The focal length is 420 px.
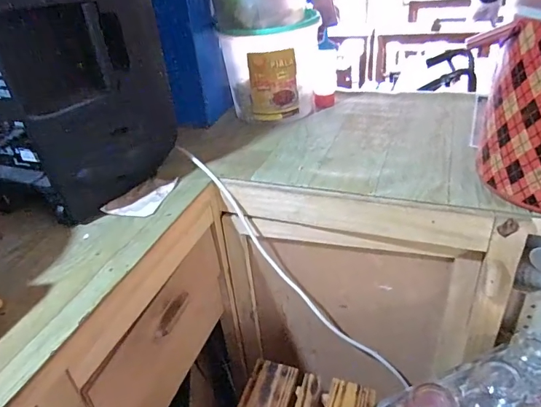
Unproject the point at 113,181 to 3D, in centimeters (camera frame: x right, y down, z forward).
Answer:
(-30.5, -4.2, 81.2)

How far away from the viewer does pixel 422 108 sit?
1084 millimetres

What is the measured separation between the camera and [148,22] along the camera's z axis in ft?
2.576

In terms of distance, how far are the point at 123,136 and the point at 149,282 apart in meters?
0.291

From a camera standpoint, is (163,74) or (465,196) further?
(163,74)

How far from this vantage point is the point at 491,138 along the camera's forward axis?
70.6 centimetres

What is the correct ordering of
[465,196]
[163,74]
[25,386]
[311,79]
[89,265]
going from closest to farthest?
1. [25,386]
2. [89,265]
3. [465,196]
4. [163,74]
5. [311,79]

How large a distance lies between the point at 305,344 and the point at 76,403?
62.6cm

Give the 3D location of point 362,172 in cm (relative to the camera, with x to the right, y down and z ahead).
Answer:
(18.4, -6.2, 84.0)

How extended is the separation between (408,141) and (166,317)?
2.047 ft

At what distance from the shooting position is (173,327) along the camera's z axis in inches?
30.54

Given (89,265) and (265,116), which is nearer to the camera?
(89,265)

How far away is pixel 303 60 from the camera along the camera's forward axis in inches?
43.46

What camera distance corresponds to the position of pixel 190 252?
0.821 metres

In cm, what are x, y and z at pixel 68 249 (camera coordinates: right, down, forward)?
(-34.4, 7.9, 70.9)

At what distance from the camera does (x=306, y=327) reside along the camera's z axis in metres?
1.057

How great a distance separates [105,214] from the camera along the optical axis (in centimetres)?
78.5

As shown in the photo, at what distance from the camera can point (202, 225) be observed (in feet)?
2.822

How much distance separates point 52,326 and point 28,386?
0.082m

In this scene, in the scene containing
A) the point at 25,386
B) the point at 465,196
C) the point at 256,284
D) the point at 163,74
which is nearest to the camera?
the point at 25,386

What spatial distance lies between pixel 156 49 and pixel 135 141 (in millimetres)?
182

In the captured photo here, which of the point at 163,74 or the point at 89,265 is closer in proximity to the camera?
the point at 89,265

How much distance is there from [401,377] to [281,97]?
0.720 m
